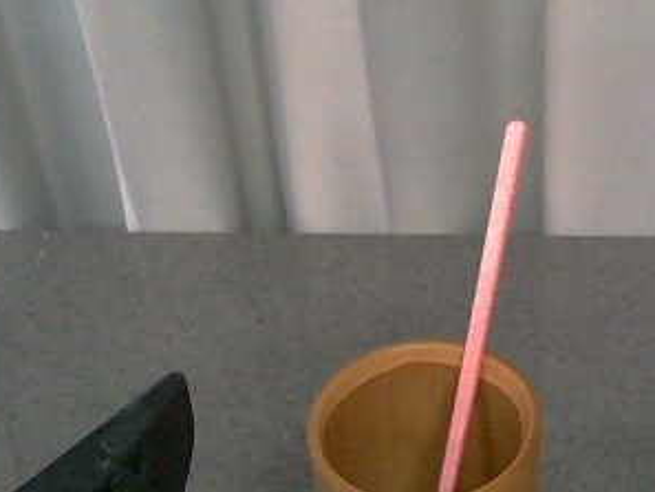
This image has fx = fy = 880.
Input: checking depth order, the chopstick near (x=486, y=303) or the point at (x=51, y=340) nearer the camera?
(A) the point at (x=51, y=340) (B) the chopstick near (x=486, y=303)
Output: (B)
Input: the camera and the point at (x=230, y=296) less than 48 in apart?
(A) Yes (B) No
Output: (A)
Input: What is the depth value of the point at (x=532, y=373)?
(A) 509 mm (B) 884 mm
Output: (A)
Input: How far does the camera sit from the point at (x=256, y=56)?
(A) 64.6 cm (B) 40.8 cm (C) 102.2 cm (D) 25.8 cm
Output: (A)
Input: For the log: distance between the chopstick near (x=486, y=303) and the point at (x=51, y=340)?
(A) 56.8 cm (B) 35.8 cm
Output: (B)
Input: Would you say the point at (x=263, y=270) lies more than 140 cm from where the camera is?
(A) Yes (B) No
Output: (B)
